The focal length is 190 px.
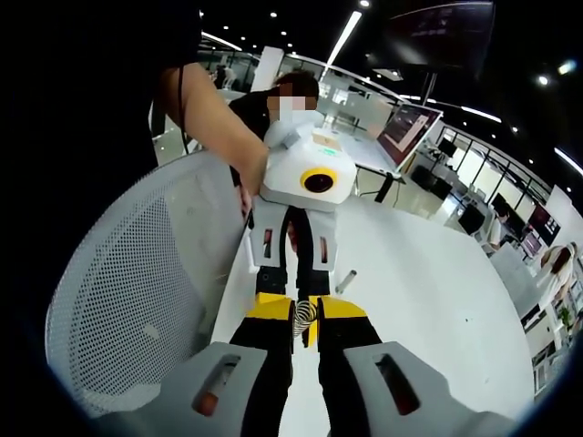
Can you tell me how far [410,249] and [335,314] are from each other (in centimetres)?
52.6

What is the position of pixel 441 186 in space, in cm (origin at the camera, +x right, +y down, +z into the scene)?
(370.8, -77.5, 403.3)

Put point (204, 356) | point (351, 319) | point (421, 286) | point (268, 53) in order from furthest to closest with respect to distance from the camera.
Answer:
point (268, 53), point (421, 286), point (351, 319), point (204, 356)

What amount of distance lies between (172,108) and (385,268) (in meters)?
0.519

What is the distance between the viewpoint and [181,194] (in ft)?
0.728

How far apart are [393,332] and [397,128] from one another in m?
0.662

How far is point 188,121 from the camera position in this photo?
0.208 metres

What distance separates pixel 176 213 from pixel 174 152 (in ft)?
8.966

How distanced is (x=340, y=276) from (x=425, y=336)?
235mm

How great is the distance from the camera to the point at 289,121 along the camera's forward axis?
0.139 m

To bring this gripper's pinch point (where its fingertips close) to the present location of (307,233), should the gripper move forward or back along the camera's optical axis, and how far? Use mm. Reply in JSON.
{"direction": "forward", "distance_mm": 53}

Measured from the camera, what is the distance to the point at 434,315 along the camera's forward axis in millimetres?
321

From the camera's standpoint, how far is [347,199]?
2.046 feet

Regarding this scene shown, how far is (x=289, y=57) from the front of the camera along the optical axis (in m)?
4.215

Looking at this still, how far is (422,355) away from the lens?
0.773 feet

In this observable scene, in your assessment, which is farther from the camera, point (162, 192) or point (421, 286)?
point (421, 286)

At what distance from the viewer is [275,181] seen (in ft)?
0.486

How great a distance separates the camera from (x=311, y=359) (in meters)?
0.214

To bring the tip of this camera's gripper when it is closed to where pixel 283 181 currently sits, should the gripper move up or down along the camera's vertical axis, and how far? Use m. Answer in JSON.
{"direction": "up", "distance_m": 0.088}

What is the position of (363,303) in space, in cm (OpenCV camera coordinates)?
(11.8, 16.2, 31.6)

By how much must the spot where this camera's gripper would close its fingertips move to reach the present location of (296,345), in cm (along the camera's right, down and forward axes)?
(-0.9, 12.1, 10.1)

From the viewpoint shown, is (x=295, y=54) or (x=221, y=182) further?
(x=295, y=54)

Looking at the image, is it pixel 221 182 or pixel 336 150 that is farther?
pixel 221 182

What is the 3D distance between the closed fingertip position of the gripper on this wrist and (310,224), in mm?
75

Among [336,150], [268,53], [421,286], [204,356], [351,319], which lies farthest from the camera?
[268,53]

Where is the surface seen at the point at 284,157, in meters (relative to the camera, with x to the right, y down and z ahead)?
(-0.011, -0.042, 0.137)

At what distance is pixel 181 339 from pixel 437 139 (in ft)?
21.629
